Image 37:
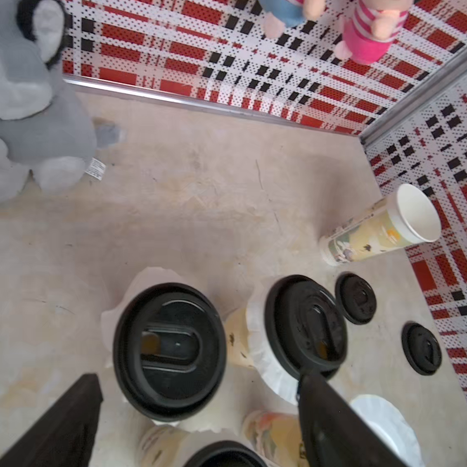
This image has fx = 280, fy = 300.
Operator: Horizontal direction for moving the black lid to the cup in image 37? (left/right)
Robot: Right
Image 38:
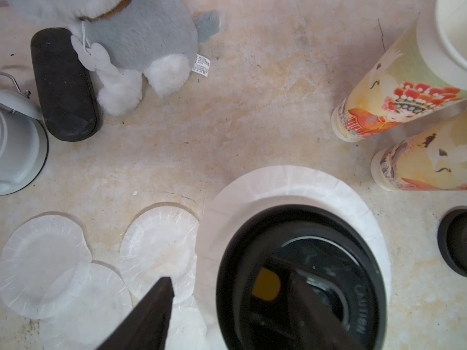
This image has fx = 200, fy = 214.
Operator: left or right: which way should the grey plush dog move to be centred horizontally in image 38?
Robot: Right
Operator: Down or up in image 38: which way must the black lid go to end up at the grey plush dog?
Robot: Up
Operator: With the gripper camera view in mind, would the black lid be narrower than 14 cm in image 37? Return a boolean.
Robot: True
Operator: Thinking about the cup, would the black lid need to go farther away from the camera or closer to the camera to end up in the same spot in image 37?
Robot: Farther
